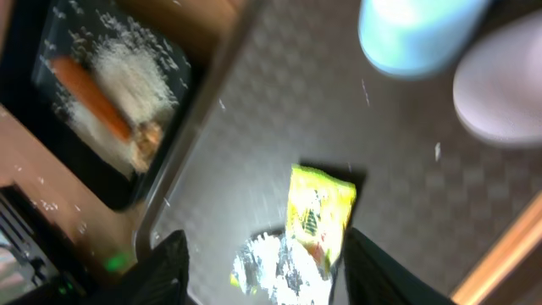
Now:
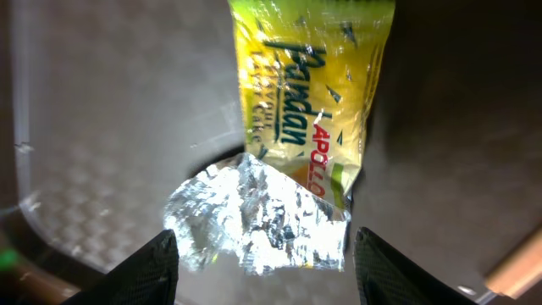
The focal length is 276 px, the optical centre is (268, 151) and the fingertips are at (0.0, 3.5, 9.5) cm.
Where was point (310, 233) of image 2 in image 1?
[310, 284]
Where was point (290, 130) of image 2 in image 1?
[309, 227]
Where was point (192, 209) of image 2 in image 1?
[250, 258]
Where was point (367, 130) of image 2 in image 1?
[348, 234]
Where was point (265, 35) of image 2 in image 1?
[305, 184]
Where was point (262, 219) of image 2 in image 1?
[287, 272]
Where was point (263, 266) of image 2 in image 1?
[282, 303]
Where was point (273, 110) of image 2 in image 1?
[303, 216]
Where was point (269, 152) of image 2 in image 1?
[297, 236]
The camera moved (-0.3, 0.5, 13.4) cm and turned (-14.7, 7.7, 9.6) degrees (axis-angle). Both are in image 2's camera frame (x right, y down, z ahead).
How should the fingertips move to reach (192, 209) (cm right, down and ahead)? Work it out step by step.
Same point in image 1: (250, 258)
Lens distortion: small
With the camera's turn undone = (250, 258) rotated by (14.7, -7.7, -9.6) degrees = (226, 188)
Disparity in x = 226 - 192 = 34 px
Pixels from centre = 226 - 268 = -42 px
Depth = (focal length * move right - pixels from centre * move ahead) / disparity = (276 * (-0.3) - (-42) * 13.4) / 34 = (-82.8 - (-562.8)) / 34 = 480 / 34 = 14.1 cm
Right of the camera = (x - centre x) * depth / focal length = (192 - 268) * 14.1 / 276 = -3.9 cm
Down from the camera = (y - centre y) * depth / focal length = (209 - 151) * 14.1 / 276 = 3.0 cm
Offset = (right, down, depth) - fingertips = (-3.9, 3.0, 14.1) - (0.0, 3.5, 9.5) = (-3.9, -0.5, 4.6) cm
Between the fingers? no
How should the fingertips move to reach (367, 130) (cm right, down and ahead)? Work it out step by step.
Same point in image 1: (348, 234)
Lens distortion: small
With the camera's turn undone = (348, 234) rotated by (14.7, -7.7, -9.6) degrees = (313, 149)
Disparity in x = 313 - 367 = -54 px
Pixels from centre = 313 - 268 = 45 px
Depth = (focal length * move right - pixels from centre * move ahead) / disparity = (276 * (-0.3) - 45 * 13.4) / (-54) = (-82.8 - 603) / (-54) = -685.8 / (-54) = 12.7 cm
Right of the camera = (x - centre x) * depth / focal length = (367 - 268) * 12.7 / 276 = 4.6 cm
Down from the camera = (y - centre y) * depth / focal length = (130 - 151) * 12.7 / 276 = -1.0 cm
Offset = (right, down, depth) - fingertips = (4.6, -1.0, 12.7) - (0.0, 3.5, 9.5) = (4.6, -4.5, 3.2) cm
Between the fingers? no
